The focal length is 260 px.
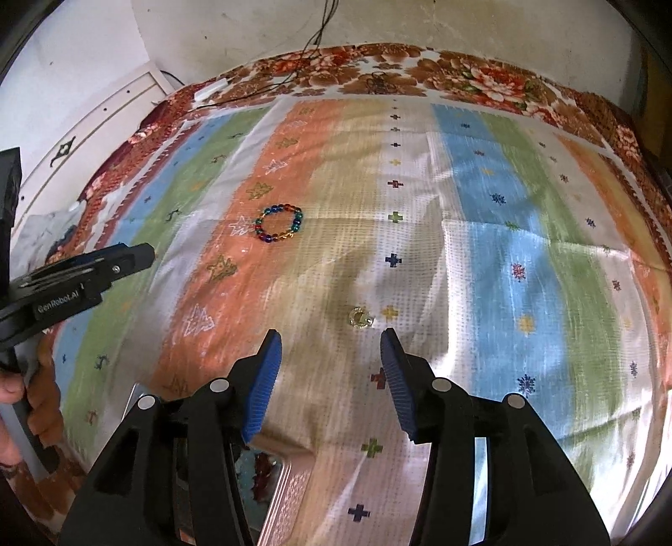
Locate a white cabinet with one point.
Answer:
[92, 122]

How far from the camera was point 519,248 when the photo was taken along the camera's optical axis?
0.236 meters

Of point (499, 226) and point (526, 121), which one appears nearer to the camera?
point (499, 226)

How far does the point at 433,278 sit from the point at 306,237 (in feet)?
0.476

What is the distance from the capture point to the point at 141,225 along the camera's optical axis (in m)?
0.360

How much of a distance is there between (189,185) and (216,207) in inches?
4.77

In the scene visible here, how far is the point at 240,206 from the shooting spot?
1.116 feet

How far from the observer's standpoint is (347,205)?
30.6 centimetres

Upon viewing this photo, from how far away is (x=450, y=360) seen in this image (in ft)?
0.635

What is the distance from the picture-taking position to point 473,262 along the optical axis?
0.778ft

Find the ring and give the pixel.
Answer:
(360, 317)

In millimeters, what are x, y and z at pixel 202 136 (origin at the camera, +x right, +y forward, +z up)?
(-335, 523, 352)

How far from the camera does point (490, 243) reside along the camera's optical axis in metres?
0.243

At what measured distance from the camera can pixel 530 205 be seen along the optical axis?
10.67 inches

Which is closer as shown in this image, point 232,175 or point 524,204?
point 524,204

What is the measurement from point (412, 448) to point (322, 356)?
0.109 meters

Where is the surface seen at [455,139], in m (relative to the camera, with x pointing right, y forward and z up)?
(0.211, 0.373, 0.239)

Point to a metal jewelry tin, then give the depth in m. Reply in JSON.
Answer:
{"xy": [276, 492], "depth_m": 0.102}

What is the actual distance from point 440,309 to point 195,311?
251 mm

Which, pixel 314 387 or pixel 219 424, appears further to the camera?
pixel 314 387
